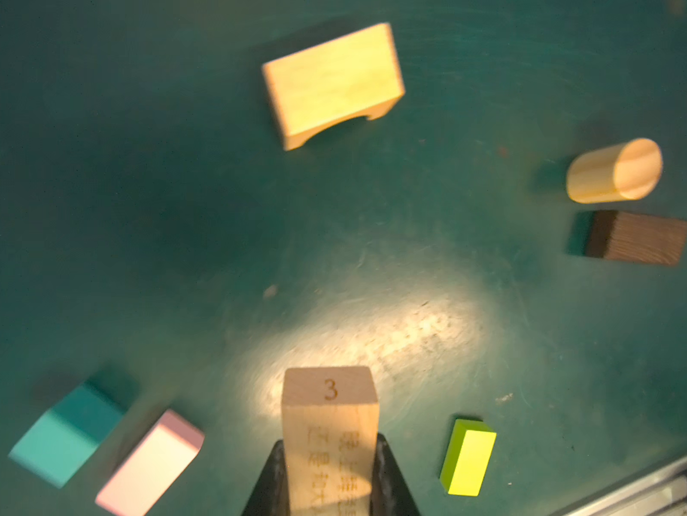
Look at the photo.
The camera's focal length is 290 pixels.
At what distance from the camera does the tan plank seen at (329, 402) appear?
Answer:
2.8 in.
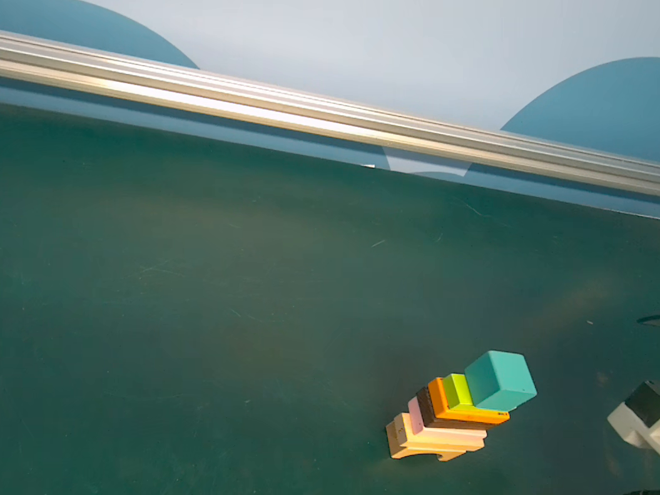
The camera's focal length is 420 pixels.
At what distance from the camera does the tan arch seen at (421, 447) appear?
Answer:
14.7 in.
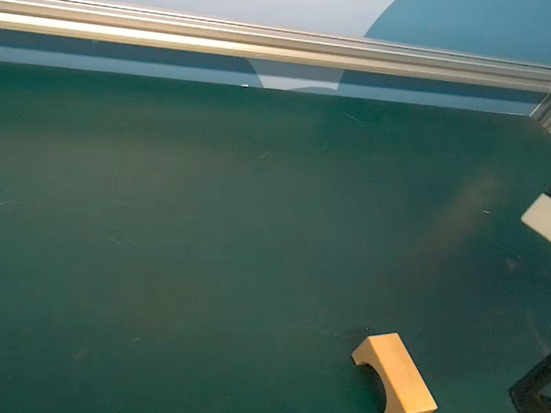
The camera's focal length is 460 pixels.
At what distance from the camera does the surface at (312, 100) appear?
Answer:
25.7 in.
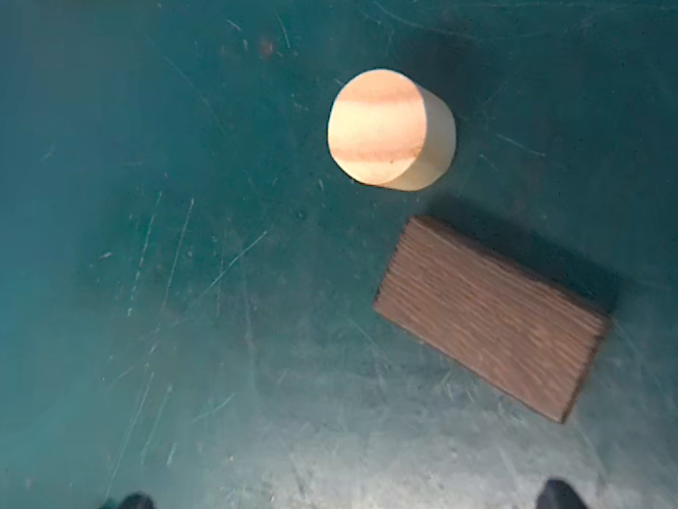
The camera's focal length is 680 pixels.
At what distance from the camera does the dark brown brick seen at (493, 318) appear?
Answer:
7.5 in.
